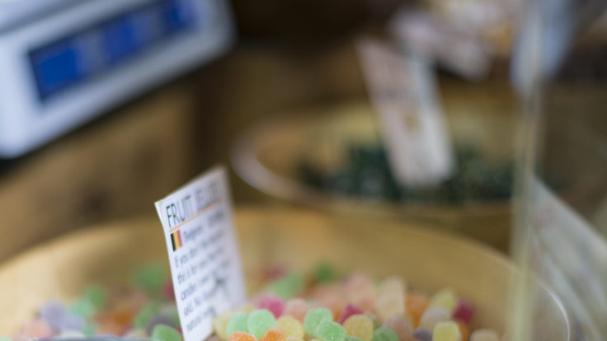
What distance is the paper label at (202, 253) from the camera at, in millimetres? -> 745 millimetres, roughly.
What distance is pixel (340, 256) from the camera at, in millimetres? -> 883 millimetres, roughly.
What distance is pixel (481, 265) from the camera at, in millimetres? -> 799 millimetres, roughly.
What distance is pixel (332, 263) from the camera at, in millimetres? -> 884 millimetres, roughly.
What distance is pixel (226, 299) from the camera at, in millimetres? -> 777 millimetres, roughly.
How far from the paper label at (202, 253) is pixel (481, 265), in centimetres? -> That's roughly 20.0 centimetres.
